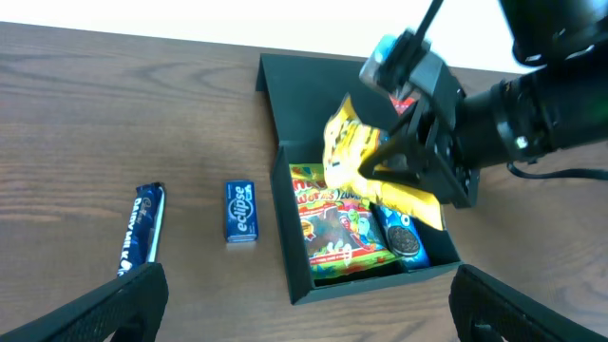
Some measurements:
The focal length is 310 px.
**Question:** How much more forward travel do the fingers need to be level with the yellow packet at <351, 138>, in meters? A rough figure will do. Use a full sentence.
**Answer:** Along where the gripper points, the separation between its tips and the yellow packet at <351, 138> is 0.22 meters.

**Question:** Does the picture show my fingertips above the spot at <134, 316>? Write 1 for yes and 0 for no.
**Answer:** 1.

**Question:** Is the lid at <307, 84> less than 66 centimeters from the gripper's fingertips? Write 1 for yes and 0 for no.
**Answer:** 1

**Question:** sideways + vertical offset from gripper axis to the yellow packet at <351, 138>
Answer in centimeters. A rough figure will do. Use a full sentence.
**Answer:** Aligning the claw with the yellow packet at <351, 138> in the gripper's frame takes 5 centimeters to the right and 3 centimeters down.

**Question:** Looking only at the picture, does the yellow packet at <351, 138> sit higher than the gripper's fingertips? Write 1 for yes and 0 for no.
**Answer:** 1.

